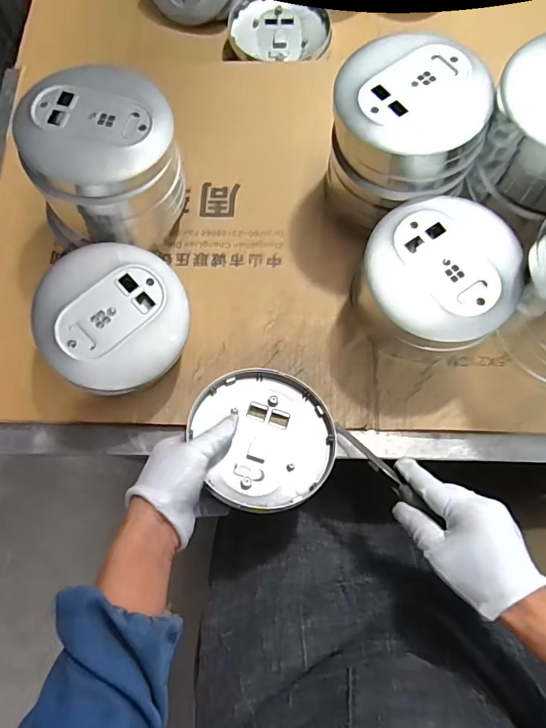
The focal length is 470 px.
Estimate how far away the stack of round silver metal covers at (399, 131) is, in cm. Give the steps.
Edge pixels: (371, 41), (371, 228)
Real span ≈ 18.3 cm
Span in pixels = 228 - 41 = 187 px
Depth = focal length * real span / span in pixels = 470 * 18.3 / 187 = 46.0 cm
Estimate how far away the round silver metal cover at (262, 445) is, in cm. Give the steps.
Edge pixels: (185, 436), (336, 436)
Real span ≈ 13.9 cm
Span in pixels = 336 - 185 = 151 px
Depth = focal length * real span / span in pixels = 470 * 13.9 / 151 = 43.3 cm
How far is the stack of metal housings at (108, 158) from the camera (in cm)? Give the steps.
Edge pixels: (94, 64), (93, 243)
Real span ≈ 17.6 cm
Span in pixels = sqrt((94 - 93)^2 + (243 - 64)^2) = 179 px
Depth = focal length * real span / span in pixels = 470 * 17.6 / 179 = 46.2 cm
